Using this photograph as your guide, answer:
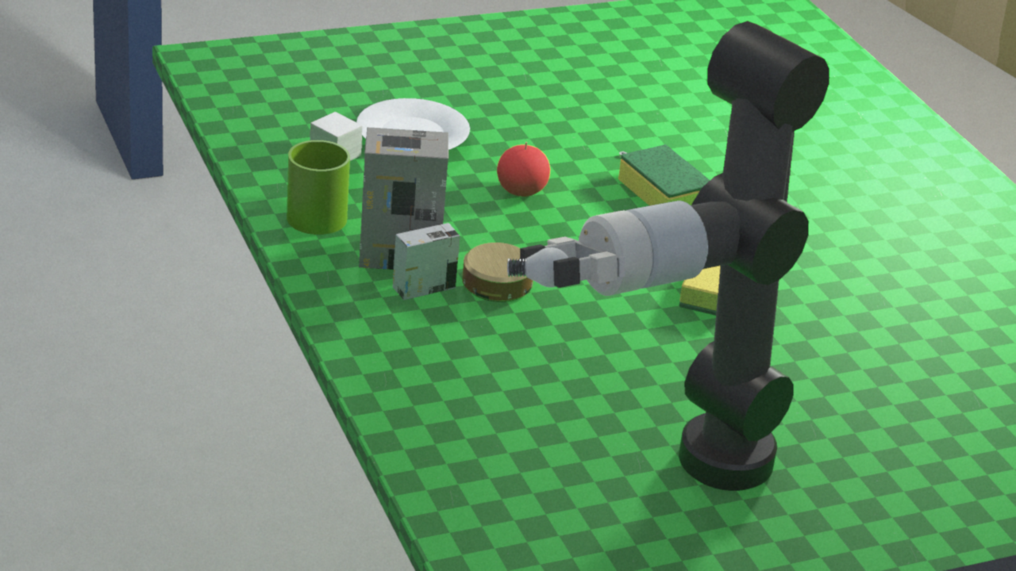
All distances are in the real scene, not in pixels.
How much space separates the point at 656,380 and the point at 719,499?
0.701 feet

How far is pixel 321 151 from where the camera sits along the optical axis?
2527 millimetres

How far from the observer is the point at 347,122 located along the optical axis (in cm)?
265.8

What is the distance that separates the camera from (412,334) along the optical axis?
7.700 ft

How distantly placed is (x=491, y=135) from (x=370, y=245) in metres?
0.383

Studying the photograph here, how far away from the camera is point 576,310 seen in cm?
241.7

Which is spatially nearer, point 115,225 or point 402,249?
point 402,249

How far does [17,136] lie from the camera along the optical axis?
4.477 meters

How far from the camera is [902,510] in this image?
7.058 feet

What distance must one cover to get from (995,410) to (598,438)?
1.540ft

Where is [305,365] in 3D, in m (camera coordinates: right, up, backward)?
(-0.384, -0.151, -3.853)

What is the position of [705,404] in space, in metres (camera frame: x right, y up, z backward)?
(0.206, -0.125, -2.132)

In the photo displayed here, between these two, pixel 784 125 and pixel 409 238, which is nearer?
pixel 784 125

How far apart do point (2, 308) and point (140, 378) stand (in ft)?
1.158

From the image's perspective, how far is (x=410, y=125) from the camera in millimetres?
2751

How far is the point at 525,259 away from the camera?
1.799 m

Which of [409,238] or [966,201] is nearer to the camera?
[409,238]
